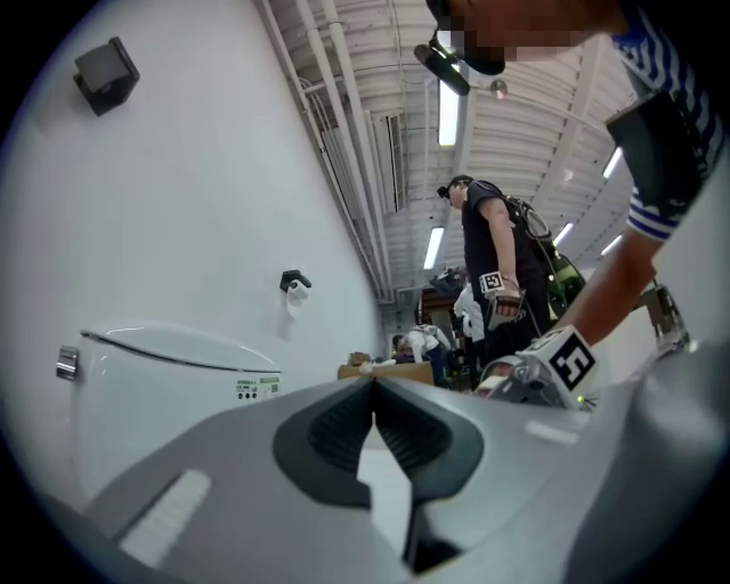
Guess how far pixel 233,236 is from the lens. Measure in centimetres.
about 56.5cm
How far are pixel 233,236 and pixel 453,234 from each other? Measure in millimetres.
about 3354mm
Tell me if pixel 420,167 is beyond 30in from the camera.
yes
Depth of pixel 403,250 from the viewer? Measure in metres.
about 3.435m
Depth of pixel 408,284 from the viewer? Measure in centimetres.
about 398.9cm
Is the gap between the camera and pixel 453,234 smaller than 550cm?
yes
